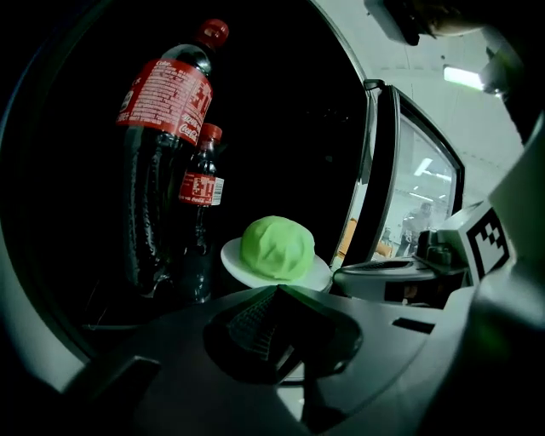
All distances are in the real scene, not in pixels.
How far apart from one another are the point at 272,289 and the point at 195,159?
5.68 inches

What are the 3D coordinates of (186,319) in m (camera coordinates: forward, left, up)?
(0.046, 0.043, -0.050)

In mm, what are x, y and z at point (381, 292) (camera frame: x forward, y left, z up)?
(96, -107, -74)

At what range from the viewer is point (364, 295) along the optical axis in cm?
10.9

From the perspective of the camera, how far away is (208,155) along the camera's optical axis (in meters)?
0.122

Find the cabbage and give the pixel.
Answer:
(276, 247)

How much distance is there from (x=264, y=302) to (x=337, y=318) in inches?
2.07

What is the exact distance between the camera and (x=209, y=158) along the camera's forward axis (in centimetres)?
12.2

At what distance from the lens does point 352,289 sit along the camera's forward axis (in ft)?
0.392

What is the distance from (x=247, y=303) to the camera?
7.2cm

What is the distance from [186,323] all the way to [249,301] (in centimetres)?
4.0

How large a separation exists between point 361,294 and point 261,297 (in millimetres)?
110

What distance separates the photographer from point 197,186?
11.4cm

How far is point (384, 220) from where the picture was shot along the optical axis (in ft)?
0.610

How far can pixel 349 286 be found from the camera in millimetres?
123

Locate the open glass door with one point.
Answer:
(408, 196)
